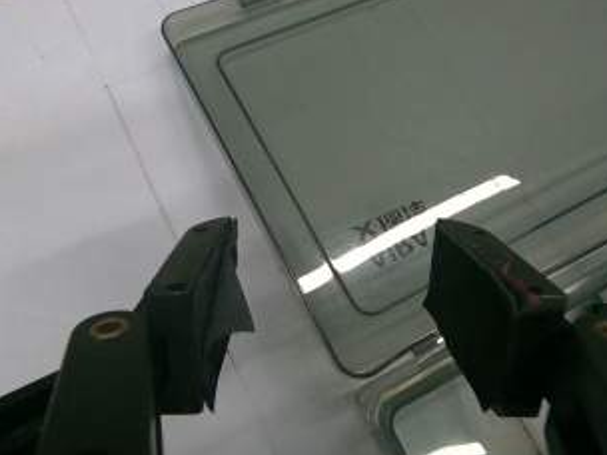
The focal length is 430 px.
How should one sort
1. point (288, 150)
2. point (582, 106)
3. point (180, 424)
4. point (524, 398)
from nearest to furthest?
1. point (524, 398)
2. point (180, 424)
3. point (288, 150)
4. point (582, 106)

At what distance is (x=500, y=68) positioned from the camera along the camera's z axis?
175 mm

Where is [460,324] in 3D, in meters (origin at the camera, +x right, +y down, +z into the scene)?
(0.031, 0.019, 0.087)

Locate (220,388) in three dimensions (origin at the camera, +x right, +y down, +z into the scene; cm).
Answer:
(-2.6, 5.0, 13.5)

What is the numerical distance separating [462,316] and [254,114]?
0.104m

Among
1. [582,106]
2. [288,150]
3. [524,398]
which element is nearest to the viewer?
[524,398]

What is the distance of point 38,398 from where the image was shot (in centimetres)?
6.4

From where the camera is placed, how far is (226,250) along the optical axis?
9.3cm

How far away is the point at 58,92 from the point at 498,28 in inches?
6.74

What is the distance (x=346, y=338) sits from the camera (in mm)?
143

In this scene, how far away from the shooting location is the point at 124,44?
15.7 centimetres

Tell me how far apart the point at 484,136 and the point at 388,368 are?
0.094m

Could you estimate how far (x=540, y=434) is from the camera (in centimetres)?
14.3

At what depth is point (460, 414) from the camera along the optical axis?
0.141m

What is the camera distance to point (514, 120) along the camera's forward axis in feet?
0.557

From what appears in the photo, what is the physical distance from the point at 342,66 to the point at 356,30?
1.7 cm

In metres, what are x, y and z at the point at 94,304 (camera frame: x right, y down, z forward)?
(-0.066, 0.024, 0.135)

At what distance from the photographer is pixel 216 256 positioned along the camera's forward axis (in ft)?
0.287

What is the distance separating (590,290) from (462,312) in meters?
0.099

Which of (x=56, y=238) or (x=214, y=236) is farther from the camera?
(x=56, y=238)

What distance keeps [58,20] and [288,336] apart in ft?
0.462

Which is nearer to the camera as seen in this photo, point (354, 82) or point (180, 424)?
point (180, 424)

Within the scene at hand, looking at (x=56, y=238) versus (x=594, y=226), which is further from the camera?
(x=594, y=226)
